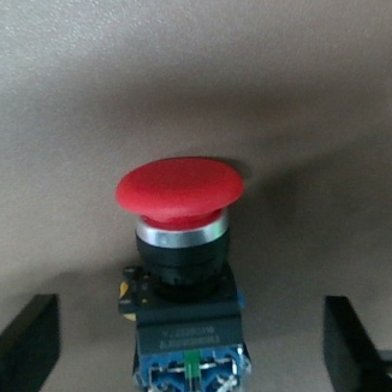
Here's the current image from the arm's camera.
TCP correction for the red button at x=179, y=198 (inches; count right and down as positive): -0.1, -1.7
